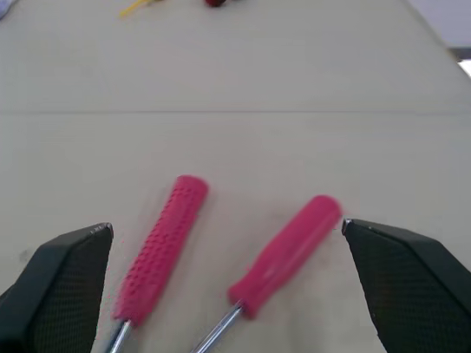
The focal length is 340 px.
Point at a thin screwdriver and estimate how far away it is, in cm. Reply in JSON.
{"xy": [277, 264], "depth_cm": 17.8}
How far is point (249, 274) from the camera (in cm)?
17.6
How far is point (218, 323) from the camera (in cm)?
16.6
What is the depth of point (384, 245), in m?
0.079
